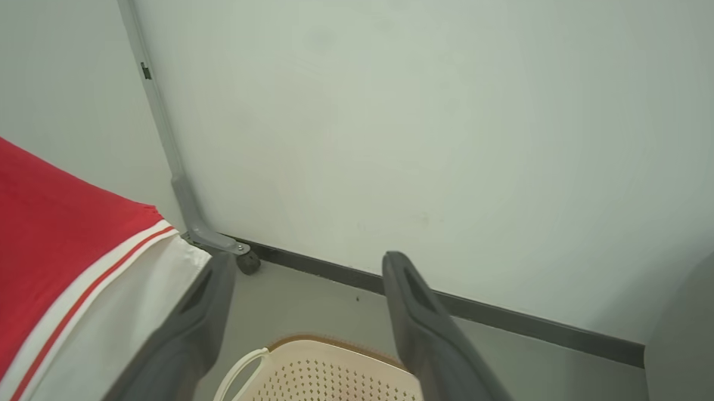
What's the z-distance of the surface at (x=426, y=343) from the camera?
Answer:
That's 0.079 metres.
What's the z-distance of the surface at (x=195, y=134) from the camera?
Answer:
That's 0.871 metres.
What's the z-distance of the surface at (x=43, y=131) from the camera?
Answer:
That's 0.653 metres.
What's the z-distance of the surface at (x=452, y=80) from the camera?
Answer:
That's 0.575 metres.
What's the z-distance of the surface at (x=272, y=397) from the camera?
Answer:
That's 0.512 metres.
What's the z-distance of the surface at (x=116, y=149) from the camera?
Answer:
That's 0.782 metres.
